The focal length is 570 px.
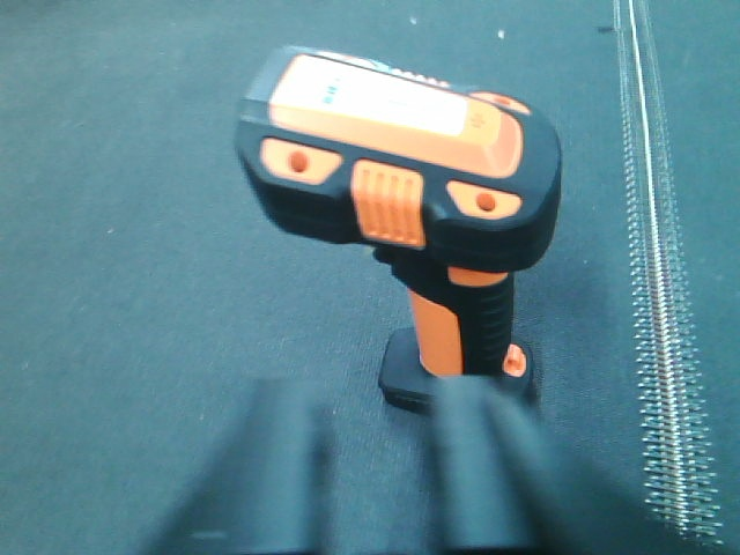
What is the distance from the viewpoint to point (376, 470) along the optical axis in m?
0.290

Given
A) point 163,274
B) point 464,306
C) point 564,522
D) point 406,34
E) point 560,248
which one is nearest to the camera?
point 564,522

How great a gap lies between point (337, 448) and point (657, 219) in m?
0.242

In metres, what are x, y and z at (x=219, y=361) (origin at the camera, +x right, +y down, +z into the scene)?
(-0.091, 0.062, 0.348)

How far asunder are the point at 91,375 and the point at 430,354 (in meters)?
0.218

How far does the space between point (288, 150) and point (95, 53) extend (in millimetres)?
591

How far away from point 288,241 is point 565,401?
0.690 feet

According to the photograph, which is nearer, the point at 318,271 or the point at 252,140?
the point at 252,140

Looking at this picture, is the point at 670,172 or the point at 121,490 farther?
the point at 670,172

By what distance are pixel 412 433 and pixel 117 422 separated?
17.0 centimetres

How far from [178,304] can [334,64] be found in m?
0.243

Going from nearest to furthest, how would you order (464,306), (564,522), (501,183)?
(564,522)
(501,183)
(464,306)

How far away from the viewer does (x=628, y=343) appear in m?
0.312

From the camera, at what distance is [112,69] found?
0.623 m

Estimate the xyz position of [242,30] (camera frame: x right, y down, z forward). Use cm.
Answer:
(-14.1, -25.1, 63.4)

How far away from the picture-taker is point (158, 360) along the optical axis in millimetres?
356

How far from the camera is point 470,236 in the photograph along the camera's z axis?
7.03 inches

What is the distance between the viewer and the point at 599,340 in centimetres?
31.6

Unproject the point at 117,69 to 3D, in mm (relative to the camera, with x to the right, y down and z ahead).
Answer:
(-272, -203, 621)

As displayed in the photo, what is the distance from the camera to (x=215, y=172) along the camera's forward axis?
472 mm

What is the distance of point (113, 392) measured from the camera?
0.345m

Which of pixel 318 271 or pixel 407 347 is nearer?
pixel 407 347

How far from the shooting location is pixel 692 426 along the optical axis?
0.279 m
